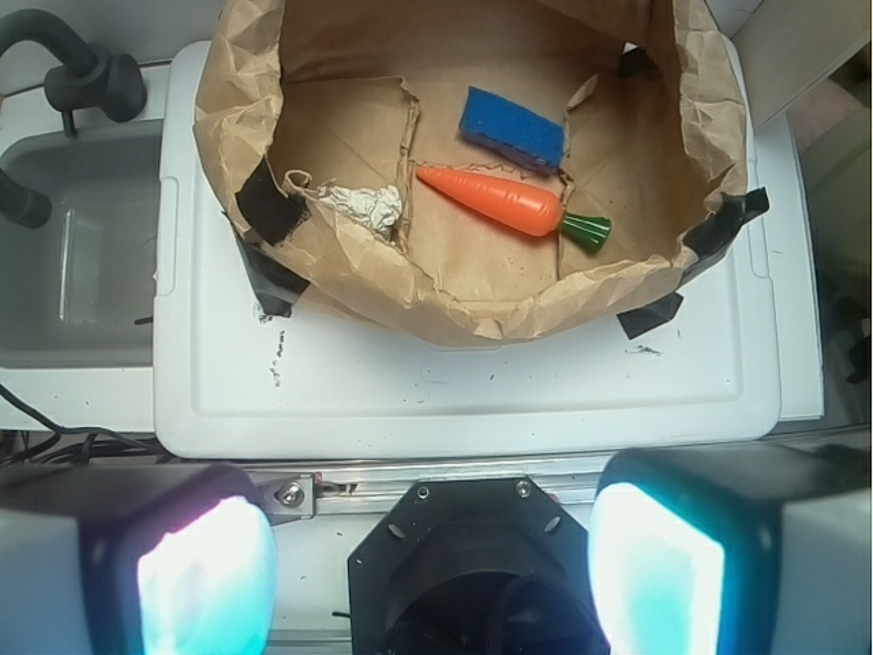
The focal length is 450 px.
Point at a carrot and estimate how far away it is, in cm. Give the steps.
Position in the image: (525, 208)
Opposite edges: (418, 168), (606, 238)
Size in the image = sqrt((606 - 418)^2 + (238 - 168)^2) = 201 px
Physical size ≈ 12.7 cm
Depth = focal length * physical size / size in the image = 450 * 12.7 / 201 = 28.4 cm
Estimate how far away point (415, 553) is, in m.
0.256
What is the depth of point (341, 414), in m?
0.291
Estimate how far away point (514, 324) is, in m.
0.164
